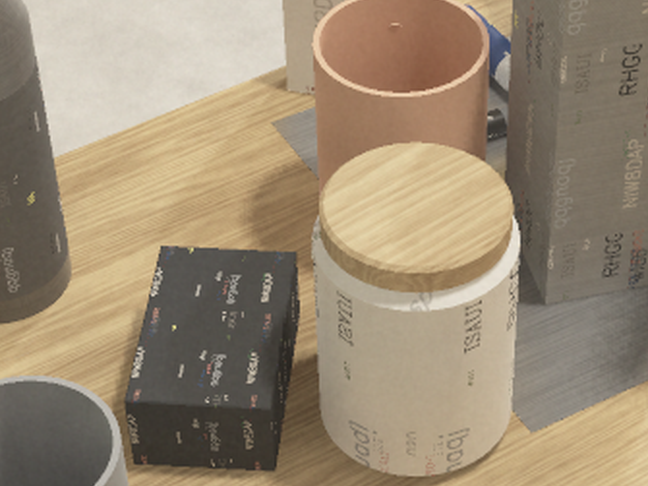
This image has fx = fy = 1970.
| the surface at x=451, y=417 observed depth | 852 mm |
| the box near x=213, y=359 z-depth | 882 mm |
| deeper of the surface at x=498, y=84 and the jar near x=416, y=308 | The surface at x=498, y=84 |
